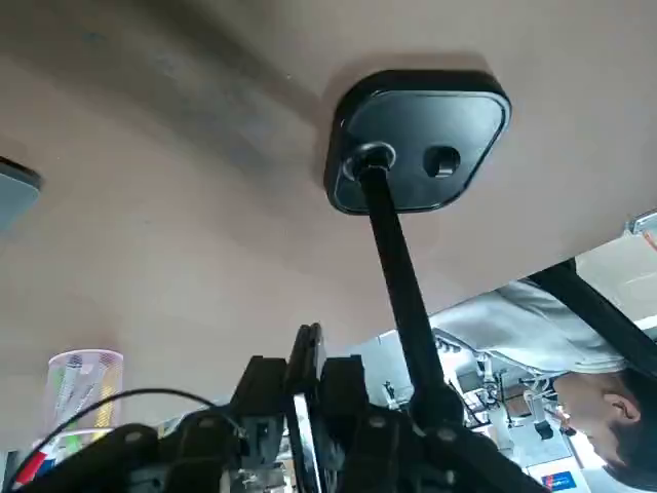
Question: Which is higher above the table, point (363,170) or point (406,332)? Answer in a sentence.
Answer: Point (406,332) is higher.

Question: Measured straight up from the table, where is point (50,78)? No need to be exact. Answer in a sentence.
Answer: Its height is 0cm.

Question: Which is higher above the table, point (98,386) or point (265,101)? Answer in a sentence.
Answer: Point (98,386) is higher.

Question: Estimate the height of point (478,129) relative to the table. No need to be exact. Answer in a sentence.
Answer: Its height is 2cm.

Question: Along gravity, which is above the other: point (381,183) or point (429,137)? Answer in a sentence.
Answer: It's point (381,183).

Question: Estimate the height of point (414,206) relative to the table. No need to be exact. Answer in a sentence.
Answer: It's 2cm up.

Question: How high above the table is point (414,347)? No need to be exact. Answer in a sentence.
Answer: Its height is 15cm.

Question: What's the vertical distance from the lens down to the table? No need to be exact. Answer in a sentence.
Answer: It's 21cm up.

